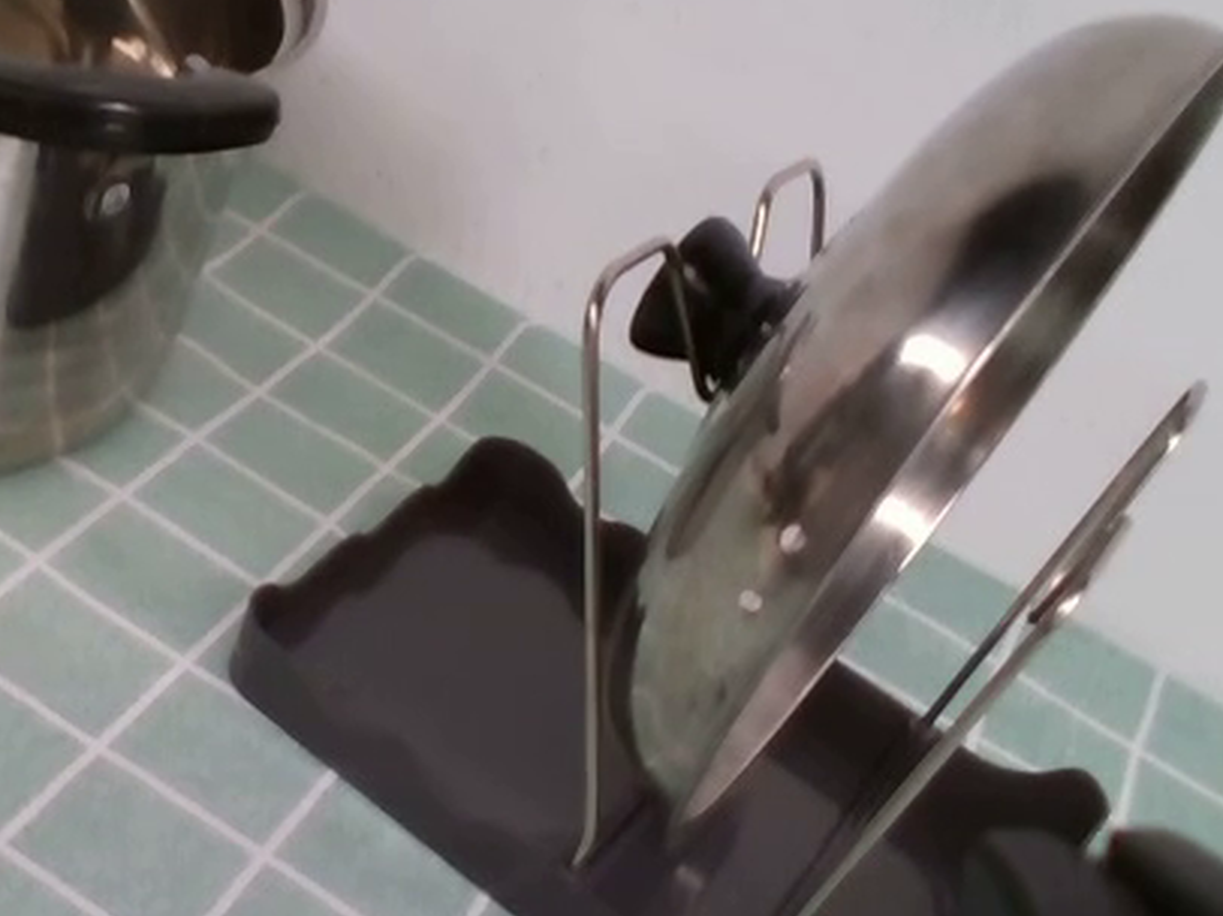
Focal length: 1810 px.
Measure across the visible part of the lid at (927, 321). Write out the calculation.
True size: about 18.4 cm
Edge pixels: (630, 738), (1145, 17)
Size in the image = sqrt((1145 - 630)^2 + (738 - 17)^2) = 886 px
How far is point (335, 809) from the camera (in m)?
0.441
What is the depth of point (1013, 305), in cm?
33.8
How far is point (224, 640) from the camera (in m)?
0.475
